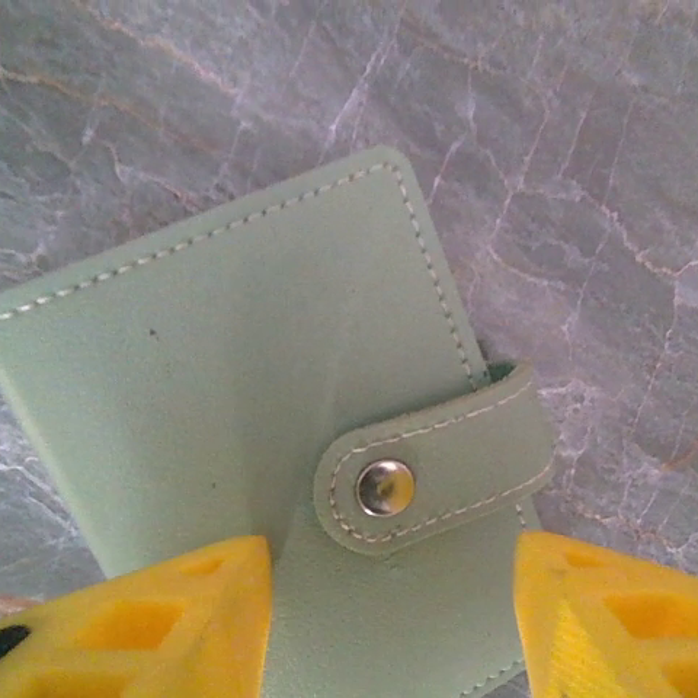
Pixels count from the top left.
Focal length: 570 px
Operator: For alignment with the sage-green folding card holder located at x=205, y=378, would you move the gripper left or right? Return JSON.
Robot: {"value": "left"}
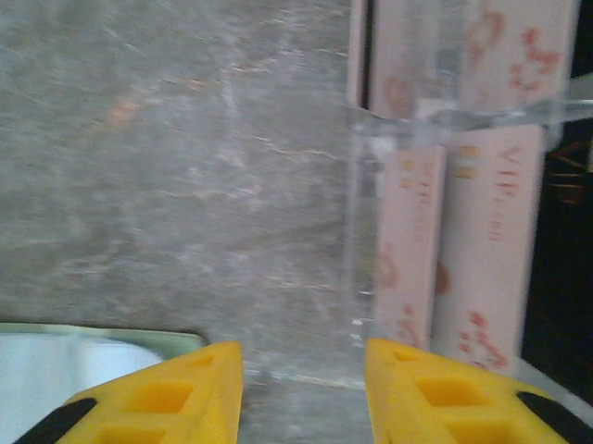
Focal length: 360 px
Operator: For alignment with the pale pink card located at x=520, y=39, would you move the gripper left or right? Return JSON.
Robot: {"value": "right"}
